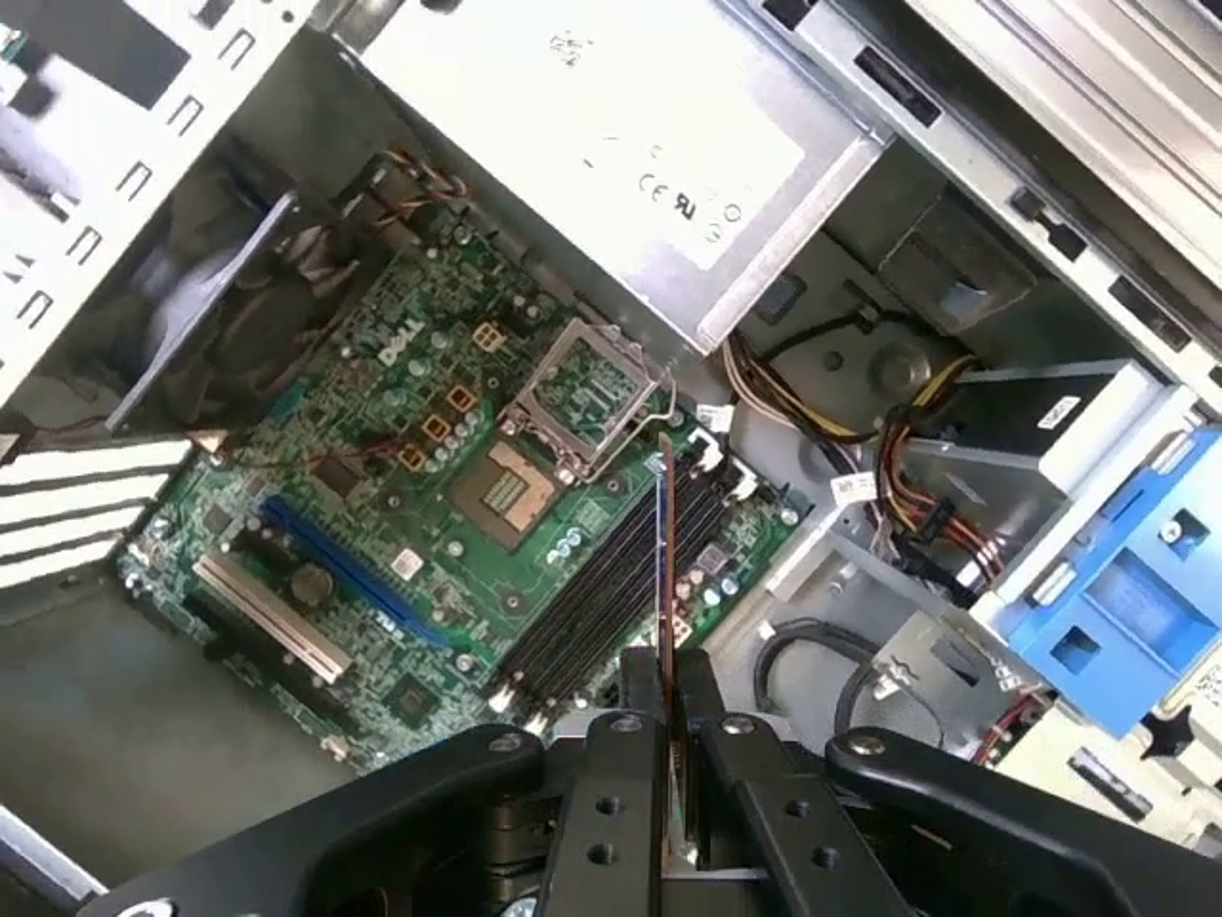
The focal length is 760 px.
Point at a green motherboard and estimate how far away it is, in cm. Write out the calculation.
Location: (388, 449)
Edges: (271, 700), (572, 310)
Size in the image = sqrt((572 - 271)^2 + (700 - 310)^2) = 493 px
Physical size: about 24.3 cm
Depth = focal length * physical size / size in the image = 760 * 24.3 / 493 = 37.5 cm
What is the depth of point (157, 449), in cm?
33.2
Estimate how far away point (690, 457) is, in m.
0.345
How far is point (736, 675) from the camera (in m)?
0.383
